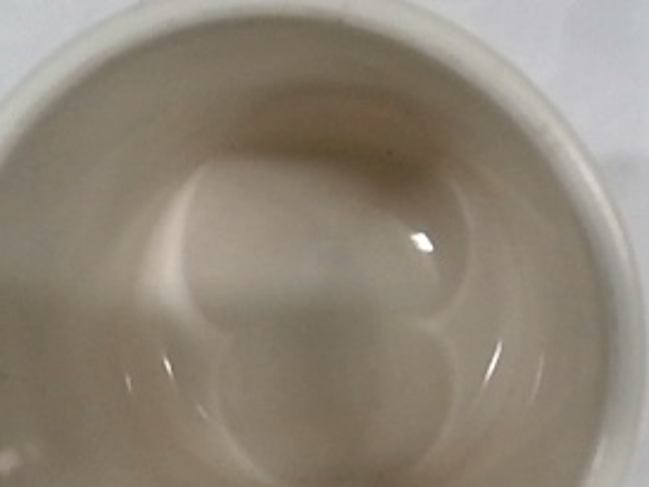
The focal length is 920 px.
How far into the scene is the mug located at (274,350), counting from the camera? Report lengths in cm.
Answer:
19.2
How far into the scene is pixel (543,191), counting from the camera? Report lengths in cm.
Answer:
15.9
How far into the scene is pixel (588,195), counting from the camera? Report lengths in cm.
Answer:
14.8
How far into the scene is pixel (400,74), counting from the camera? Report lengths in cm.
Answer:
16.6
